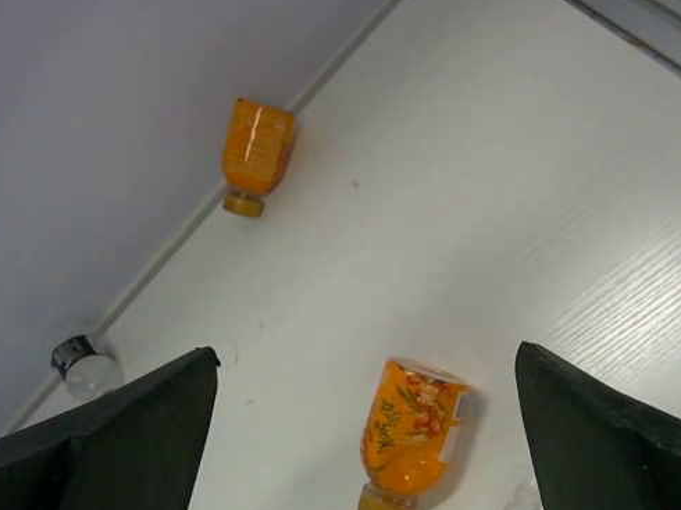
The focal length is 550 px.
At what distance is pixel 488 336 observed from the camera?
40.5 centimetres

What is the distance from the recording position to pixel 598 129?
40.6 cm

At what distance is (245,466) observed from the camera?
1.686ft

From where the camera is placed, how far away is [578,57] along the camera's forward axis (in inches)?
17.10

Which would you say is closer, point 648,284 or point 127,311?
point 648,284

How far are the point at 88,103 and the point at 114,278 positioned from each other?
0.243 metres

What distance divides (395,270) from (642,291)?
0.202 m

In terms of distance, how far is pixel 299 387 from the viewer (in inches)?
19.86

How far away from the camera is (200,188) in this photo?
689 millimetres

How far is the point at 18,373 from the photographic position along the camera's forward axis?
0.771 m

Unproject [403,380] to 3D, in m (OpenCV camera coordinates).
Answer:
(0.043, 0.085, 0.369)

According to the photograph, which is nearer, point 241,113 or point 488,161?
point 488,161

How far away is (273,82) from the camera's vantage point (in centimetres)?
63.3

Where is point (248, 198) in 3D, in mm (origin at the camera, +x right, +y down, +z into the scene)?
(-97, -60, 597)

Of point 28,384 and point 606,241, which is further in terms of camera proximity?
point 28,384

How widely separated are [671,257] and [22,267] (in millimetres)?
669

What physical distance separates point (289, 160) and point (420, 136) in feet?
0.552

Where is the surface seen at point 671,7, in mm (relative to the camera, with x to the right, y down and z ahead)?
(253, -189, 408)

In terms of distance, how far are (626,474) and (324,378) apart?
0.424 meters

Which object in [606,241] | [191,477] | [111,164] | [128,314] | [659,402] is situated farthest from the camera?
[128,314]

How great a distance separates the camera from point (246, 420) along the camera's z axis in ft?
1.746

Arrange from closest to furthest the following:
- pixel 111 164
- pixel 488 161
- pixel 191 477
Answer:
pixel 191 477 → pixel 488 161 → pixel 111 164

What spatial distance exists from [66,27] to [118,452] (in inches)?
20.72
